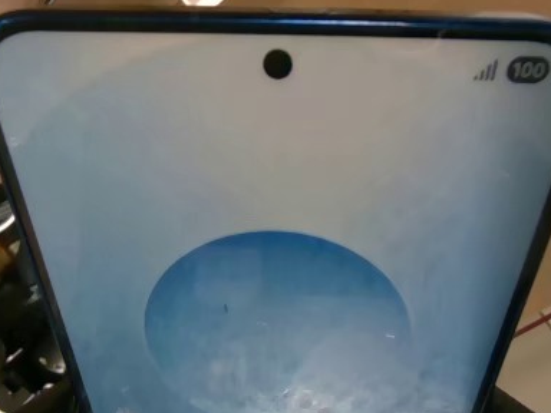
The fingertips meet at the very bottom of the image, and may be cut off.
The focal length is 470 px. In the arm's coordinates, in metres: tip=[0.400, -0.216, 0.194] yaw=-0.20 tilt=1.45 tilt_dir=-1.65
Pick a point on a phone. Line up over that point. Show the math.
Phone: pixel (287, 175)
Going straight down, the gripper lands at: (278, 406)
Error right in the picture ~ 0.034 m
Error up in the picture ~ 0.016 m
Picture right, in the arm's axes = (cos(yaw), sin(yaw)) = (cos(-0.20), sin(-0.20)) = (0.980, -0.199)
Picture up, in the arm's axes = (-sin(yaw), cos(yaw)) = (0.199, 0.980)
Move = error right * picture right + error up * picture up = 0.034 * (0.980, -0.199) + 0.016 * (0.199, 0.980) = (0.037, 0.009) m
Goal = tip + move = (0.400, -0.216) + (0.037, 0.009) = (0.437, -0.207) m
Distance to move = sqrt(0.037**2 + 0.009**2) = 0.038 m
Lined up before the move (within 0.02 m)? 0.038 >= 0.02, so no
